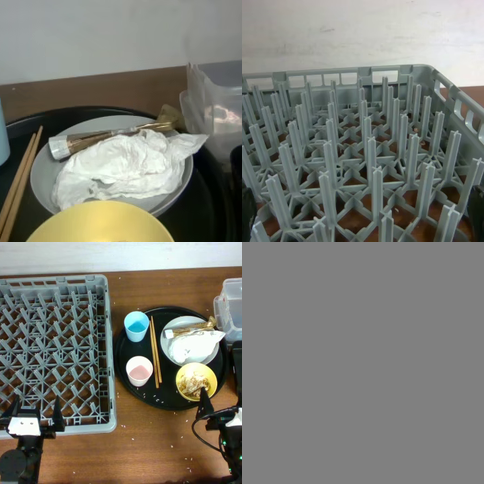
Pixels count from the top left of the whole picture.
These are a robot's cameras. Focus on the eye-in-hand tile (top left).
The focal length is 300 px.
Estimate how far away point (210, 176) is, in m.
0.324
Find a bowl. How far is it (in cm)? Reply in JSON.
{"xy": [96, 238], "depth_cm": 24.2}
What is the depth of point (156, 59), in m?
0.619
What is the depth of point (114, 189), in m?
0.317
